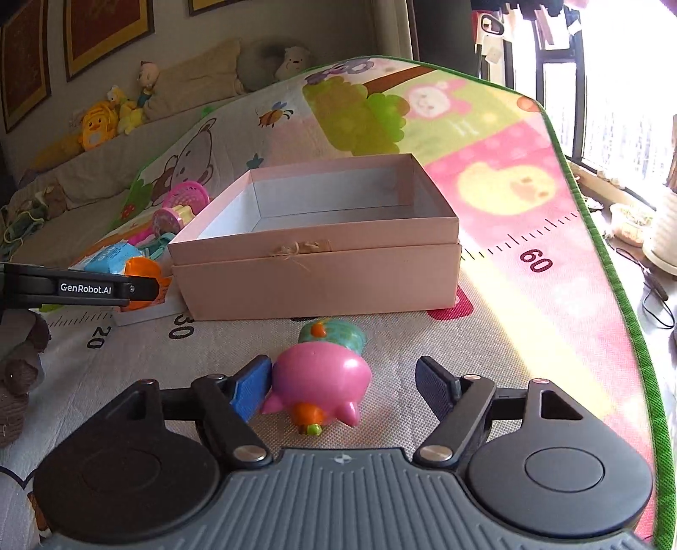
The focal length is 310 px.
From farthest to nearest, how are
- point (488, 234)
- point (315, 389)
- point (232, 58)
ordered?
point (232, 58), point (488, 234), point (315, 389)

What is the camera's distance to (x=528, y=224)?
27.4cm

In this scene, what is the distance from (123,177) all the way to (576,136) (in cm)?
316.1

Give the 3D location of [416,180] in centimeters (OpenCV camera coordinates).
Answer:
(7.7, -10.9, 31.2)

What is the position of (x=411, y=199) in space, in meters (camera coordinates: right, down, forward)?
(0.080, -0.102, 0.357)

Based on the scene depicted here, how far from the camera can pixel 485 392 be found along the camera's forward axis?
8.0cm

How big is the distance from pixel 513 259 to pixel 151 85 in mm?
1600

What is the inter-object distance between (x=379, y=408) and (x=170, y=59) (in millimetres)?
1665

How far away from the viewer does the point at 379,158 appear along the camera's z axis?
33.4 centimetres

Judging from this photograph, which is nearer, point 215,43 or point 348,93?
point 348,93

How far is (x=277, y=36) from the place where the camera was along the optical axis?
1025 mm

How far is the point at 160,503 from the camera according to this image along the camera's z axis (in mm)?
37

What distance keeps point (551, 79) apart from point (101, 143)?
351.1 centimetres

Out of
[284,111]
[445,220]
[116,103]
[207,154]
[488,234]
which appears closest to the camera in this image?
[445,220]

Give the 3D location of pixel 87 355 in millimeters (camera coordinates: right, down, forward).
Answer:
(-224, 62, 204)

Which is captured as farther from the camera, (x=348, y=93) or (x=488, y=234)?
(x=348, y=93)

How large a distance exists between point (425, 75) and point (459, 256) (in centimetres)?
45.0

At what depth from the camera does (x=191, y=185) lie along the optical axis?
0.361 meters

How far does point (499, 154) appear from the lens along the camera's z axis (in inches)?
14.28

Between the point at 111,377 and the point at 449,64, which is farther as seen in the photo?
the point at 449,64

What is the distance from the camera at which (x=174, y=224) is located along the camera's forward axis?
32.8 centimetres

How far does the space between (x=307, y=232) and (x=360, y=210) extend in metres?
0.195

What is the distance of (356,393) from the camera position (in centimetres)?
12.4
